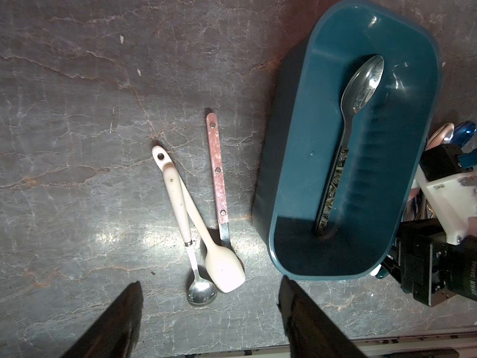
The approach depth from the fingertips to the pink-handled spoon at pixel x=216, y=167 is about 13.8 centimeters.
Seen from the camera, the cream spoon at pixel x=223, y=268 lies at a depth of 22.5 centimeters.
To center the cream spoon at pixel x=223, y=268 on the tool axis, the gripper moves 1.3 centimeters right and 9.9 centimeters down.
